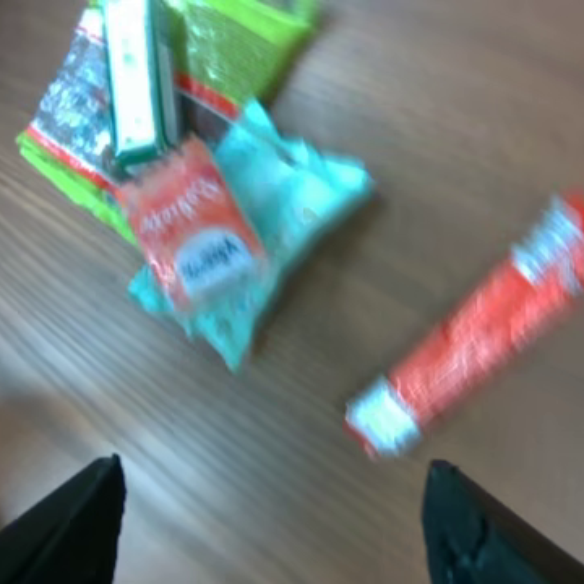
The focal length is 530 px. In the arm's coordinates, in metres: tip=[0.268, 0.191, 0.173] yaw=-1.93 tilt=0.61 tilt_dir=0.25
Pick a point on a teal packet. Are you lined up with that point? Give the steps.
Teal packet: at (300, 187)
Where the gripper would land if it went straight down: (404, 383)
Offset right in the image ≈ -0.048 m
Offset up in the image ≈ 0.096 m
Image right, in the arm's axes = (cos(yaw), sin(yaw)) = (cos(-1.93), sin(-1.93)) = (-0.352, -0.936)
Image up, in the arm's axes = (-sin(yaw), cos(yaw)) = (0.936, -0.352)
Move = offset right × image right + offset up × image up = -0.048 × (-0.352, -0.936) + 0.096 × (0.936, -0.352) = (0.107, 0.011) m
Goal = tip + move = (0.268, 0.191) + (0.107, 0.011) = (0.375, 0.202) m
Length of the move = √(0.107² + 0.011²) = 0.108 m
Lined up (within 0.02 m)? 0.108 ≥ 0.02, so no
